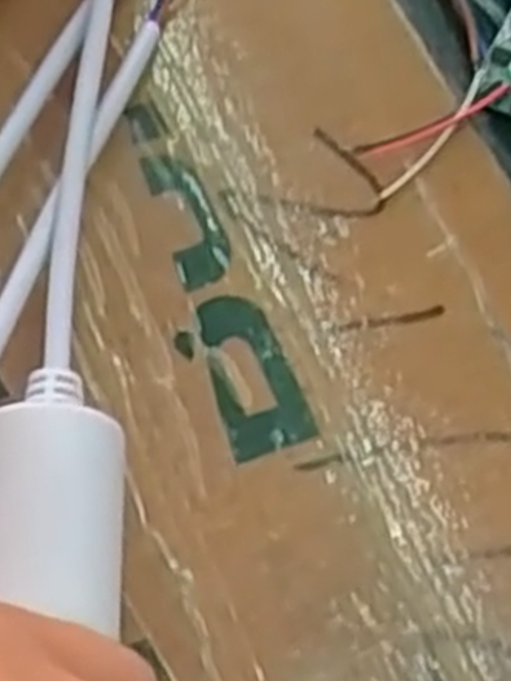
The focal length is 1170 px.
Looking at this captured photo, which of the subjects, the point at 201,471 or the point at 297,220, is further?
the point at 297,220

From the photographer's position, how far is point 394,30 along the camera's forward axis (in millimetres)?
295

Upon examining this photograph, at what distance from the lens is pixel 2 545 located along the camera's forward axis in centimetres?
21.0

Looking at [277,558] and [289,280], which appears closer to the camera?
[277,558]

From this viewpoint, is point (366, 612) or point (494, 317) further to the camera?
point (494, 317)

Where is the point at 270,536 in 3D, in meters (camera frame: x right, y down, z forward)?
(0.003, 0.039, 0.233)

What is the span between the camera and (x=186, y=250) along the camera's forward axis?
260 millimetres

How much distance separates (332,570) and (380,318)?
0.058 m

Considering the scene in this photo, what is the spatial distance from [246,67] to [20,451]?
4.75 inches

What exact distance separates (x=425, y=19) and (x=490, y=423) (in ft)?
0.360

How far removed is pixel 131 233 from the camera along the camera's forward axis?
0.858 ft

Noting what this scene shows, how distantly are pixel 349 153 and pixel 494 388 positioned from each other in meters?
0.065

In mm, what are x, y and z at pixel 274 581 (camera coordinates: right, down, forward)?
(4, 47, 229)

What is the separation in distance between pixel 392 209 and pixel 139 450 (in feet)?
0.270

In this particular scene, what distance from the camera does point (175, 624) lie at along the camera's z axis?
0.223 meters

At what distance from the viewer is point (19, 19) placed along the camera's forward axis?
0.286m

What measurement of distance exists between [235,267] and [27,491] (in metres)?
0.074

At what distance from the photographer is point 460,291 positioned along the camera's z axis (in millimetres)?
263

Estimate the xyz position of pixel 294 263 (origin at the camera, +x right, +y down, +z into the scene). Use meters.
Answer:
(0.008, -0.017, 0.261)

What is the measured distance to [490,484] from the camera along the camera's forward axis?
24.3 cm

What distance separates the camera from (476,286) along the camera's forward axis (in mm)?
264
